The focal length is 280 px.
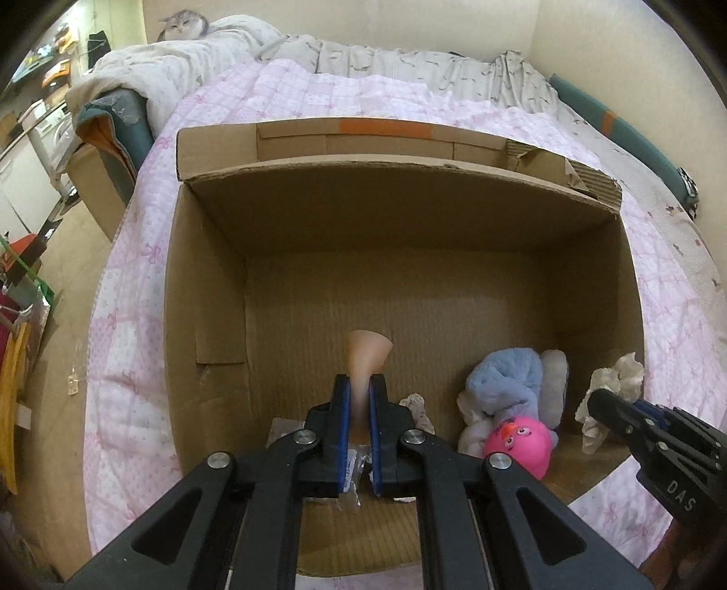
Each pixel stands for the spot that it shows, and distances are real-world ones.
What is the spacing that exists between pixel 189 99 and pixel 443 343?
533 mm

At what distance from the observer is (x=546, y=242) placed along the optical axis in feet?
0.653

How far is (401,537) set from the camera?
4.25 inches

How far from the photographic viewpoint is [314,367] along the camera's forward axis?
192 mm

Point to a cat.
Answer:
(182, 25)

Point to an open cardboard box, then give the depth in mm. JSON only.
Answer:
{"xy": [204, 280], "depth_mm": 124}

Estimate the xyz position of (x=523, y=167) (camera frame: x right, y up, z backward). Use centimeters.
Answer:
(18.3, 15.9, -24.5)

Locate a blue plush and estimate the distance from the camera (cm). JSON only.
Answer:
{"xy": [508, 377], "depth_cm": 17.5}

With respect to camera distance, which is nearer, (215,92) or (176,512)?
(176,512)

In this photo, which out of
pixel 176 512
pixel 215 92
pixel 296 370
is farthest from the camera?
pixel 215 92

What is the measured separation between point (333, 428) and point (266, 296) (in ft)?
0.444

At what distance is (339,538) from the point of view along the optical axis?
0.362 feet

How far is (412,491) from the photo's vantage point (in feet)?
0.216

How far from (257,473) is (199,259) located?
10.0cm

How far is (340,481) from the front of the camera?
0.066m

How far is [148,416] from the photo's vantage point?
174mm

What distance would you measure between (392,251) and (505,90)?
3.719ft

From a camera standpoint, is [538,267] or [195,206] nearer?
[195,206]

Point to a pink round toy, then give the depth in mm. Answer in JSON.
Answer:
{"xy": [522, 438], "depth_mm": 124}

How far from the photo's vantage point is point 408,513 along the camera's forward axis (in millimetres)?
131

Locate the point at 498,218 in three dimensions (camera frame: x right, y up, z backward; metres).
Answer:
(0.091, 0.059, -0.162)
